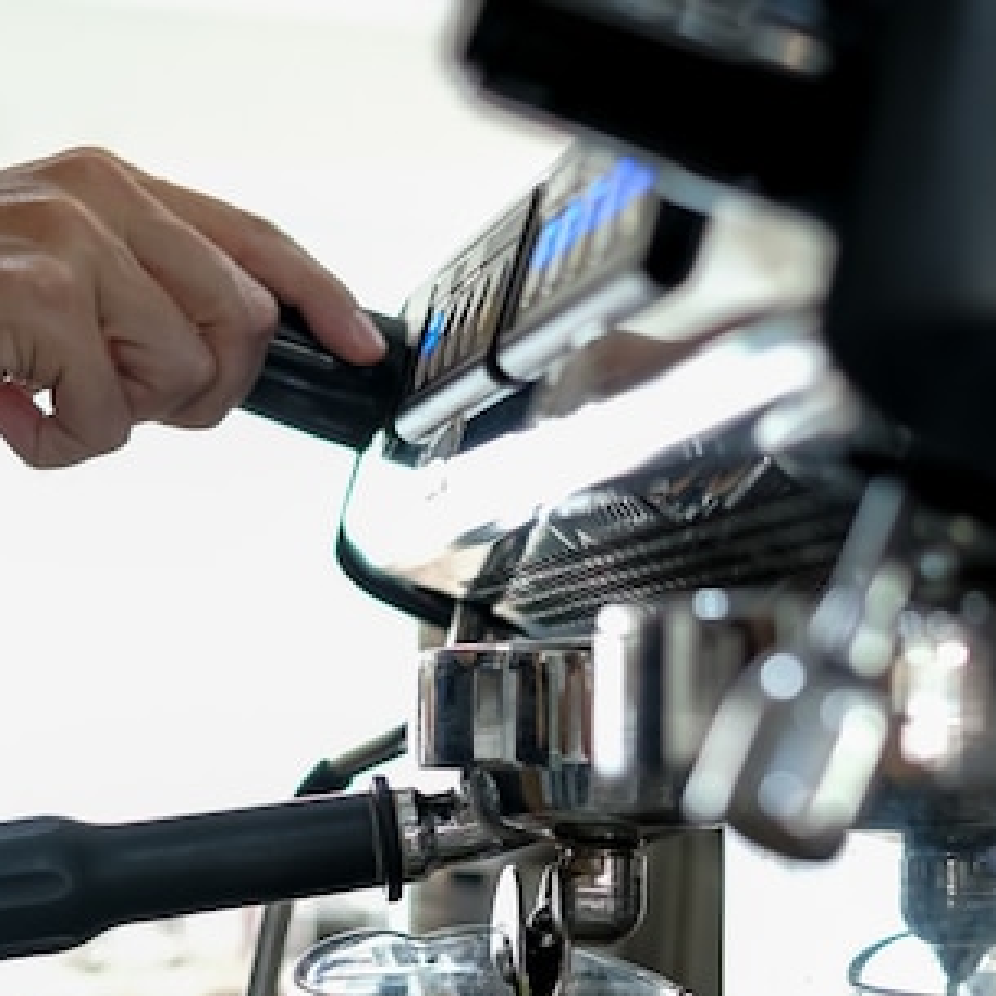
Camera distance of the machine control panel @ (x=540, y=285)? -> I'd estimate 68.4 cm.
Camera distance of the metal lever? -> I'd estimate 58.2 cm.
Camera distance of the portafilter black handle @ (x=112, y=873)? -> I'd estimate 77.3 cm.
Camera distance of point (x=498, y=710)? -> I'd estimate 76.6 cm.
